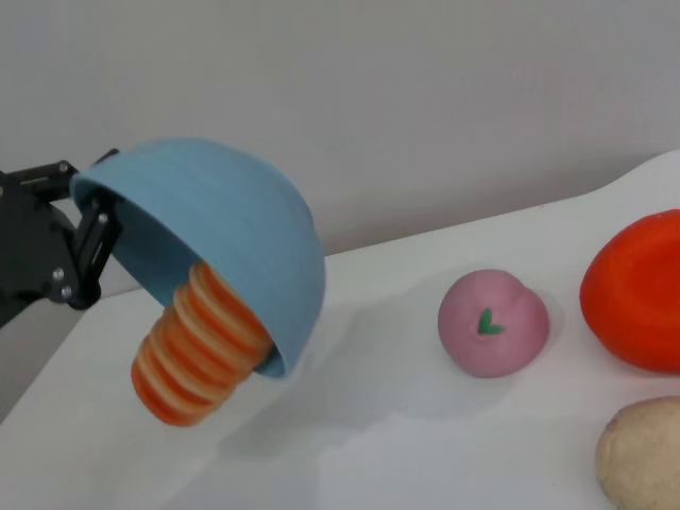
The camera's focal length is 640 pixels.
Query: whether the pink peach seen at (491, 321) is farther from the viewer than the surface at (123, 472)
Result: No.
Query: what depth is the surface at (169, 429) at
(Unit: mm) Leave out the unit.
Result: 563
Query: Depth to the surface at (121, 426), please. (Unit: mm) Leave out the unit.
Result: 620
Query: For this image, is the camera closer to the surface at (115, 490) or not, when compared with the surface at (653, 327)?
Result: No.
Query: Any idea how far the pink peach seen at (491, 321) is from the surface at (559, 135)? (Unit: mm) Leave out the unit.
Result: 175
